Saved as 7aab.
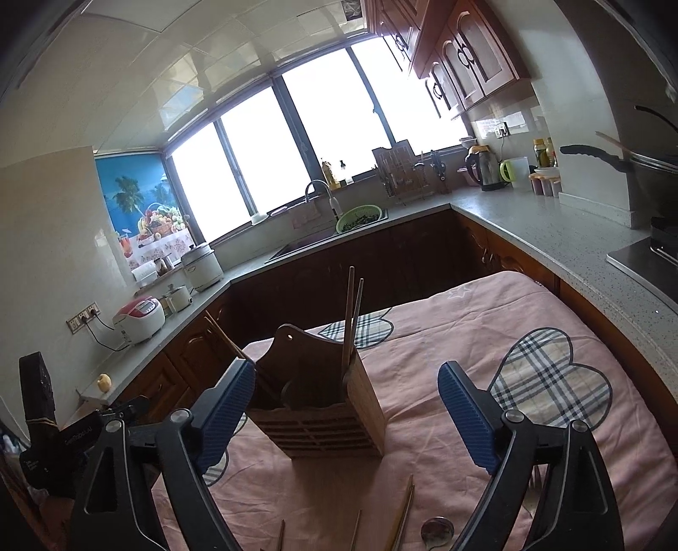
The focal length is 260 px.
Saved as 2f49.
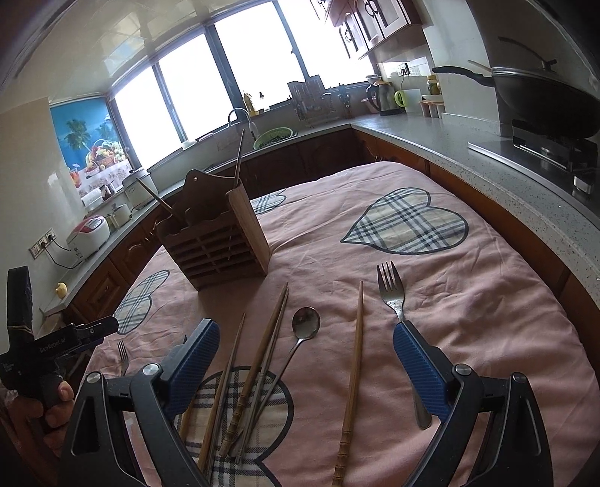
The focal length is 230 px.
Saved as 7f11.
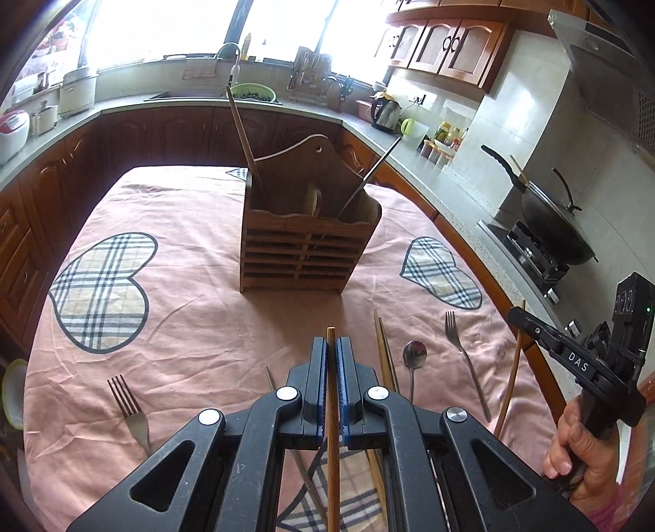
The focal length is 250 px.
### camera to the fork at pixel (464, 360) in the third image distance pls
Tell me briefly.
33 cm.

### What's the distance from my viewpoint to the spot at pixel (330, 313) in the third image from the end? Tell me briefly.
Maybe 163 cm.

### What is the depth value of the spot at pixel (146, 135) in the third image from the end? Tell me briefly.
Close to 148 cm.

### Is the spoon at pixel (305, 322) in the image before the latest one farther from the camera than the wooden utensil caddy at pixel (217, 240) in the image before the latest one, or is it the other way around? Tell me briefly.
The wooden utensil caddy, by depth.

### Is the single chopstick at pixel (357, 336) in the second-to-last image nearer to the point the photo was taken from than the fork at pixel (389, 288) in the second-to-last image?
Yes

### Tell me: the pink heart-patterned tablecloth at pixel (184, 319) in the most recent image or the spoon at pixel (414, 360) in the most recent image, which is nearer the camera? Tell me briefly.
the pink heart-patterned tablecloth

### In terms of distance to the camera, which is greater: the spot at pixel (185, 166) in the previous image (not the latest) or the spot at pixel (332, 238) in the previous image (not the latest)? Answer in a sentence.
My answer is the spot at pixel (185, 166) in the previous image (not the latest).

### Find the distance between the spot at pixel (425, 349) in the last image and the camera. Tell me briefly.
Close to 31 cm.

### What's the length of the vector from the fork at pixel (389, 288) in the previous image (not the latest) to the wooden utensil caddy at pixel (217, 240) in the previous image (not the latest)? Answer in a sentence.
The distance is about 24 cm.

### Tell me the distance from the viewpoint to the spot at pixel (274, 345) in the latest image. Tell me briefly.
27 cm from the camera.

